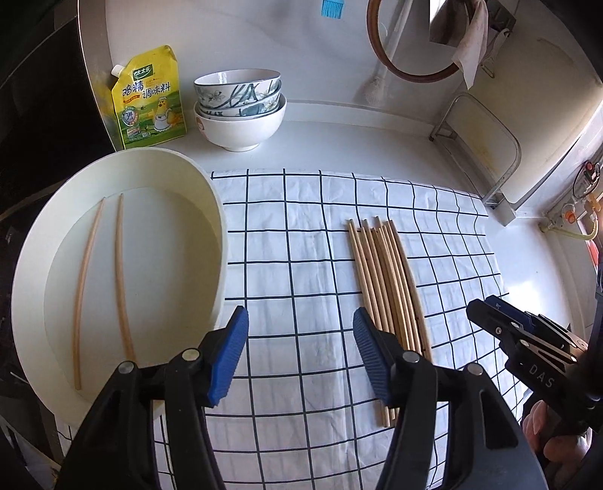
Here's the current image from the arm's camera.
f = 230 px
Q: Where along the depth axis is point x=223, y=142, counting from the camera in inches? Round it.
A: around 11 inches
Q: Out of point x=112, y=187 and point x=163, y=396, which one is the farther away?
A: point x=112, y=187
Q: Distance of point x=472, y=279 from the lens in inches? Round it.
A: around 11 inches
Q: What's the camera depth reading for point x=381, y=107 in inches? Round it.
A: around 15 inches
